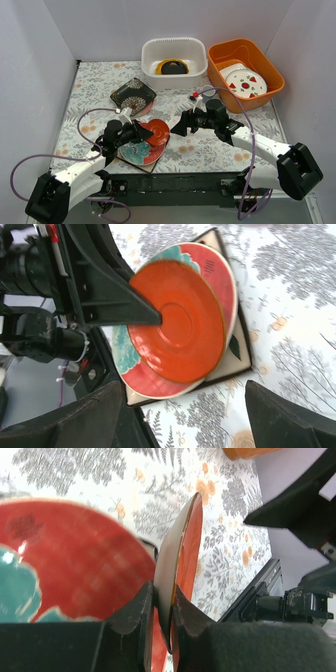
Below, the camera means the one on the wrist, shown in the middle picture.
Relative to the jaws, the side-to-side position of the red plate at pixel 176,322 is 0.7 centimetres to the left.
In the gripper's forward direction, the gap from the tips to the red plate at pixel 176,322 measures 8.8 centimetres.
